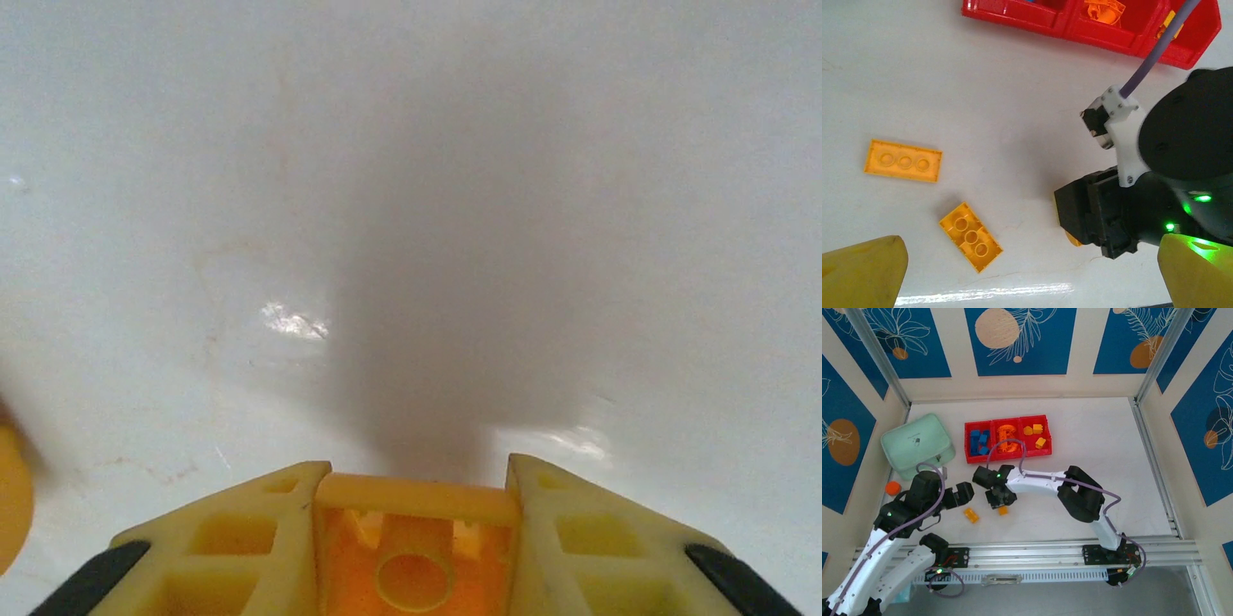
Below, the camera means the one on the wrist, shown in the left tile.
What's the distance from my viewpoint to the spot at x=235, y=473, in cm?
11.8 cm.
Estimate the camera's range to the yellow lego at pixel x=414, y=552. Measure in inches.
3.2 in.
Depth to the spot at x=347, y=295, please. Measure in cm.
10.0 cm.
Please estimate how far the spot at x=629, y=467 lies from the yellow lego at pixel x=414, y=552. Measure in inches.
2.0 in.
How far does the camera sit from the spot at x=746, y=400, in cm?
9.7 cm.
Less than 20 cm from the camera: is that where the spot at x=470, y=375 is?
Yes.
